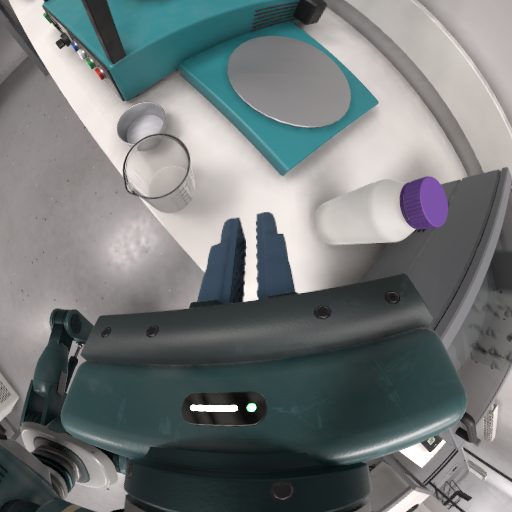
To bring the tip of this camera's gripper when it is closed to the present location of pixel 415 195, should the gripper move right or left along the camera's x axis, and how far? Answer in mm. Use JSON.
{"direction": "right", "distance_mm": 131}

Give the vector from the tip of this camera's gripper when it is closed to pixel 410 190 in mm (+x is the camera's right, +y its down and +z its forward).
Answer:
(132, -37, 9)

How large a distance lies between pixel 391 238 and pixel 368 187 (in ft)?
0.19

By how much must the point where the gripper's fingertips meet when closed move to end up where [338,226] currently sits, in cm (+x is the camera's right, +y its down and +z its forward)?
(10.2, -1.7, 11.4)

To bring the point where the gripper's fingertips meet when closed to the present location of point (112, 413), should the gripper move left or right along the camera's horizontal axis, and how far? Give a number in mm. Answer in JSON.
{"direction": "left", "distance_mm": 33}

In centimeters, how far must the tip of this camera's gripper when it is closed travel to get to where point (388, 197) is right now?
13.2

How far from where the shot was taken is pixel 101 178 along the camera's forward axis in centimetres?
102.0

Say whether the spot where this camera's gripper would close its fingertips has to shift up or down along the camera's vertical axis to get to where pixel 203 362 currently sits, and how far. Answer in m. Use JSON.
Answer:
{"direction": "down", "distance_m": 0.045}

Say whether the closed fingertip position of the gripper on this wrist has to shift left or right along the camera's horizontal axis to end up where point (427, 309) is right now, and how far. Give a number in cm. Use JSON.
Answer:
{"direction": "right", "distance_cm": 4.9}

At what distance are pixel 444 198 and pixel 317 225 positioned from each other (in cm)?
18.3

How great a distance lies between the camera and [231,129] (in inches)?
12.16

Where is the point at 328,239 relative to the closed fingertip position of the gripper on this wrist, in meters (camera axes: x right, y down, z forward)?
(0.104, -0.005, 0.161)

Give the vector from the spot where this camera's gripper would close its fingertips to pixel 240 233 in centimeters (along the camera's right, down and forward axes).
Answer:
(-0.6, 0.4, -1.2)

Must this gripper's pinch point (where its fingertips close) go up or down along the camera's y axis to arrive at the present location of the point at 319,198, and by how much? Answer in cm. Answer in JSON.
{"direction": "up", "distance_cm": 6.9}

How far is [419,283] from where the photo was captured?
220 millimetres

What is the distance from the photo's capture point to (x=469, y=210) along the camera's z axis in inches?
8.66

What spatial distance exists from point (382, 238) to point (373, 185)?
53 millimetres

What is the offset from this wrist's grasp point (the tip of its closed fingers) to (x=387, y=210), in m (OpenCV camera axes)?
(0.122, -0.023, 0.034)

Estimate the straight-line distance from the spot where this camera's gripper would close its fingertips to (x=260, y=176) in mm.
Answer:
192

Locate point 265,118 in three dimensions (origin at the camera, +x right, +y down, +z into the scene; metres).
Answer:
(0.013, -0.192, 0.287)
